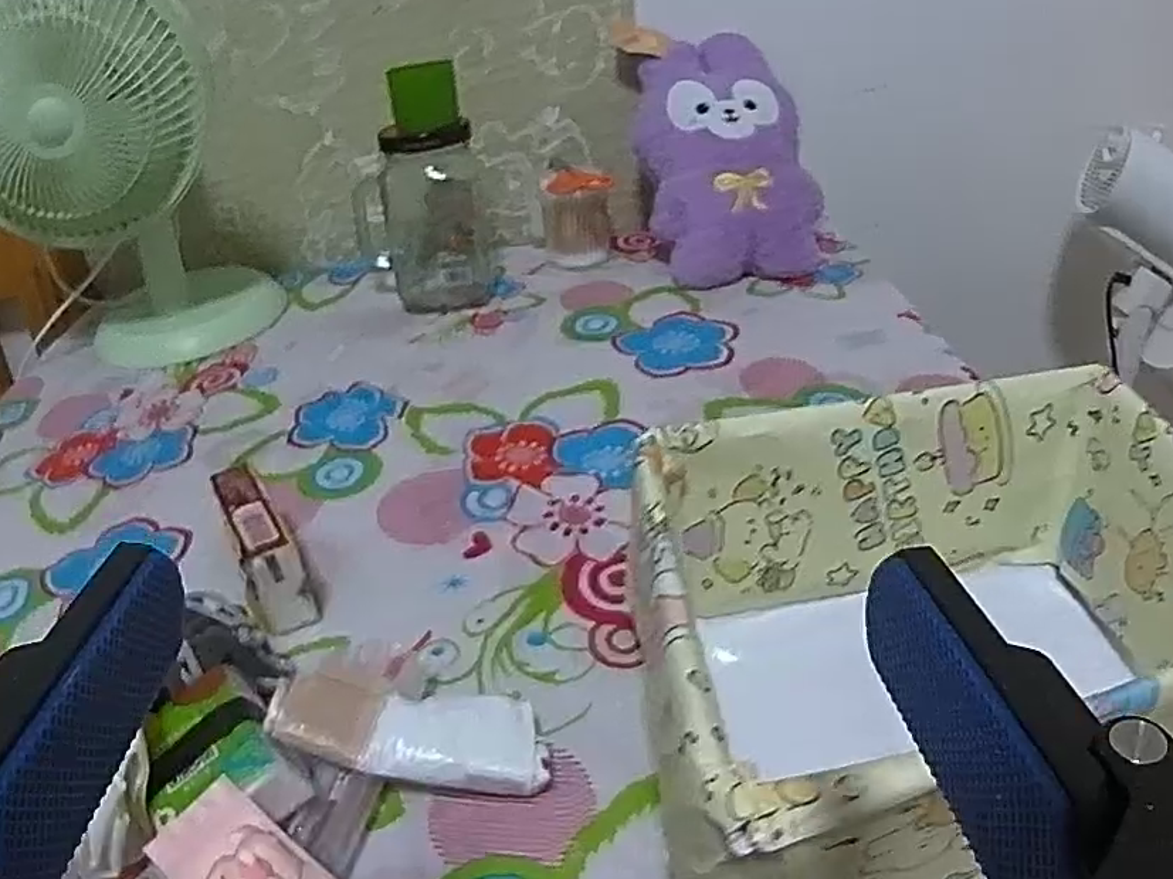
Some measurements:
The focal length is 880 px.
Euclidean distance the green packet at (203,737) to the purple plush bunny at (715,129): 54.5 cm
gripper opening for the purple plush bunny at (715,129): 11.8 cm
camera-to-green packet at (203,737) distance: 25.8 cm
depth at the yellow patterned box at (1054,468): 29.7 cm
